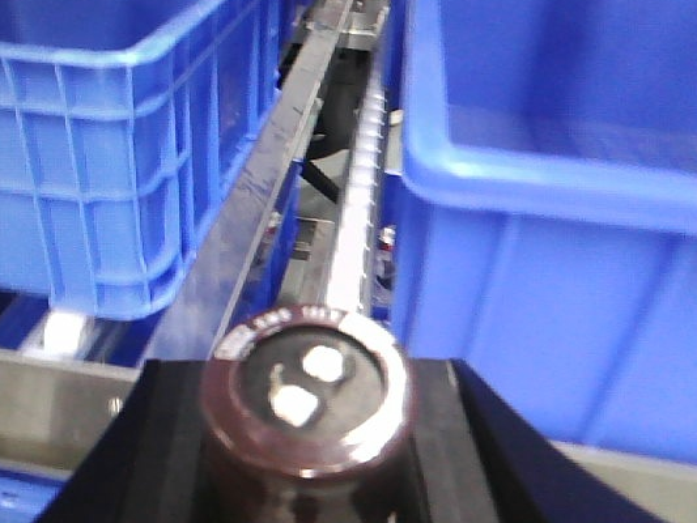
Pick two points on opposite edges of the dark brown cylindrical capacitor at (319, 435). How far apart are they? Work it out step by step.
True size ≈ 2.5 cm
Opposite edges: (208, 435), (407, 435)
Size in pixels = 407 - 208 = 199 px
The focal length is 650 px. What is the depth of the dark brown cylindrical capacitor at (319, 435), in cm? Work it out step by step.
Depth = focal length × true size / size in pixels = 650 × 2.5 / 199 = 8.2 cm
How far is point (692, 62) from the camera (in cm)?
62.5
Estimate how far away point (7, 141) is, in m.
0.33
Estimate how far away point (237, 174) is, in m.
0.53
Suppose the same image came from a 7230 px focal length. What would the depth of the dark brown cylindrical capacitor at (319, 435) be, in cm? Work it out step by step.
Depth = focal length × true size / size in pixels = 7230 × 2.5 / 199 = 90.8 cm
